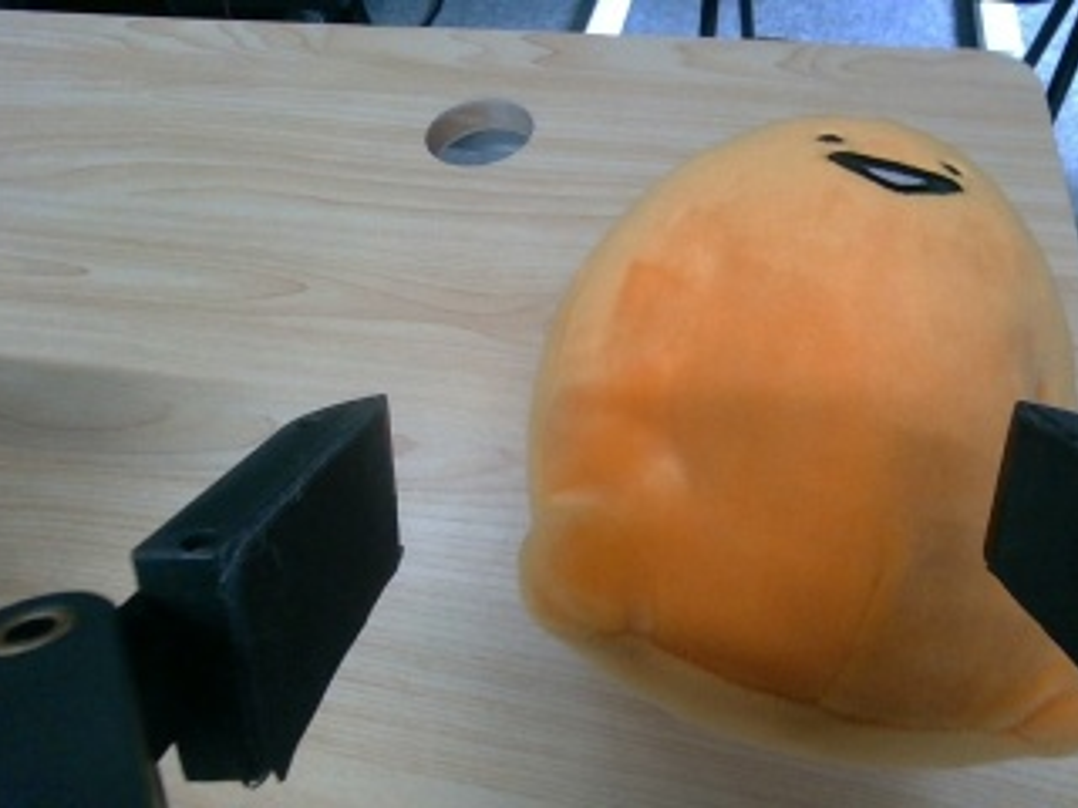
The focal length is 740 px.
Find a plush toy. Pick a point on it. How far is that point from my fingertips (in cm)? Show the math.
Where the fingertips would meet: at (676, 446), depth ~ 11.2 cm
Plush toy: at (810, 328), depth ~ 12.7 cm
Ahead = object depth - fingertip depth = 12.7 - 11.2 = 1.5 cm
Right of the fingertips ~ 2.4 cm
Down from the fingertips ~ -2.0 cm
Straight-line distance = sqrt(ahead**2 + right**2 + down**2) = sqrt(1.5**2 + 2.4**2 + (-2.0)**2) = 3.5 cm
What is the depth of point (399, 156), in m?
0.329
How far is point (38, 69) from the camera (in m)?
0.391
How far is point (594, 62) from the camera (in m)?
0.361
